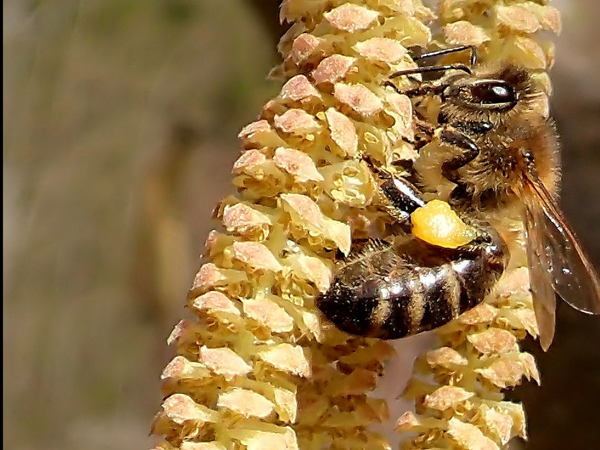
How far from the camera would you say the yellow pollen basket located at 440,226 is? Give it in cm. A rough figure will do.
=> The yellow pollen basket located at 440,226 sits about 7 centimeters away.
